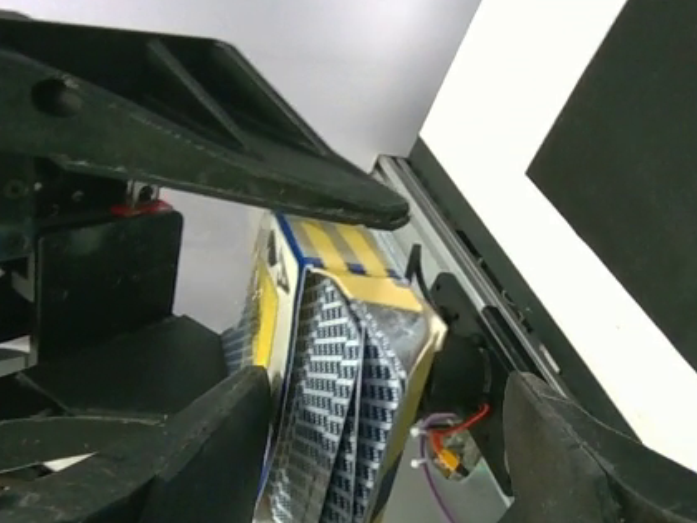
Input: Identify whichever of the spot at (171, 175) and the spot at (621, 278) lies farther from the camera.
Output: Probably the spot at (621, 278).
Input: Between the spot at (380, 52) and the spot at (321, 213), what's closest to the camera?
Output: The spot at (321, 213) is nearer.
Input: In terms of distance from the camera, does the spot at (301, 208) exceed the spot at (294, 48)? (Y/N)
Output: N
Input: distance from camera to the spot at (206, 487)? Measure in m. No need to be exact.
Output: Its depth is about 0.10 m.
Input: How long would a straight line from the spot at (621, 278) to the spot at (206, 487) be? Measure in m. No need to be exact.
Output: Straight line: 0.38 m.
